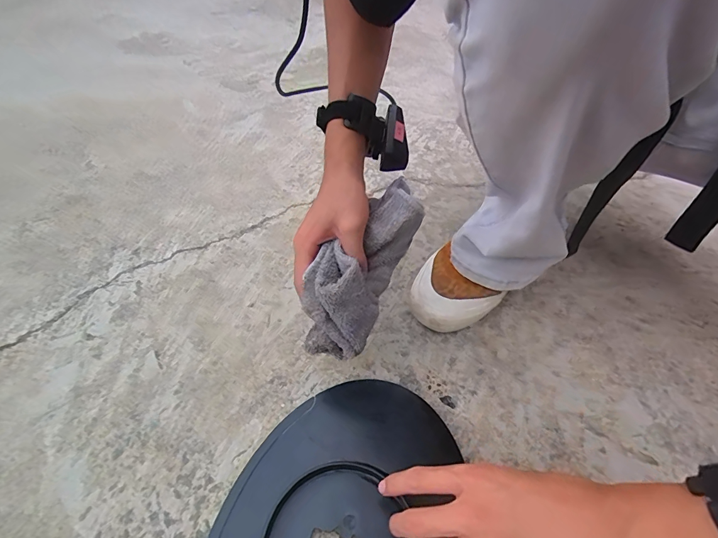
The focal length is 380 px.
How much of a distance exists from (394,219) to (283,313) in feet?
0.71

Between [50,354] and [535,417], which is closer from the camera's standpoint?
[535,417]

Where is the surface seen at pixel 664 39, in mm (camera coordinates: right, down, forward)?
(152, -114, 187)

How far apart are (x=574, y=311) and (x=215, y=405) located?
0.46 meters

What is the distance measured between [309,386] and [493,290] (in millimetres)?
253

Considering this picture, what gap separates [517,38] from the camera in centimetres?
18.6

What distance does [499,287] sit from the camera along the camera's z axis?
46.0cm

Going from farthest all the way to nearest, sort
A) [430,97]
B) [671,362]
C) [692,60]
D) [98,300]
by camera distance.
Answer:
[430,97]
[98,300]
[671,362]
[692,60]

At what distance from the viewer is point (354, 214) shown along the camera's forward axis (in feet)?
1.19

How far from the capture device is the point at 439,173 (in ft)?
2.37

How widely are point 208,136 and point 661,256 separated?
88.0 centimetres

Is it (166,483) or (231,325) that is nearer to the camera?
(166,483)

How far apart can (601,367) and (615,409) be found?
0.05 metres

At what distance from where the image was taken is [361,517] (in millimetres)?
335

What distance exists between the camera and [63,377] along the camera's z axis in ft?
1.49

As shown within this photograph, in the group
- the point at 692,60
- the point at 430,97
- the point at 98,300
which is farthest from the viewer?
the point at 430,97

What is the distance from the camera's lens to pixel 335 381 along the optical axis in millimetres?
436

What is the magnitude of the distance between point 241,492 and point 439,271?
327 millimetres

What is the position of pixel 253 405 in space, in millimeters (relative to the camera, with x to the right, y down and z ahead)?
(-118, 152, 420)

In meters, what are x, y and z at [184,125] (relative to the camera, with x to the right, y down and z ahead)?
(-0.404, -0.333, 0.872)

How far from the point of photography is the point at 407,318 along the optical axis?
0.49 meters

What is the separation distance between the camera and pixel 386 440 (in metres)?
0.37

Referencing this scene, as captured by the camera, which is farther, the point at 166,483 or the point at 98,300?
the point at 98,300
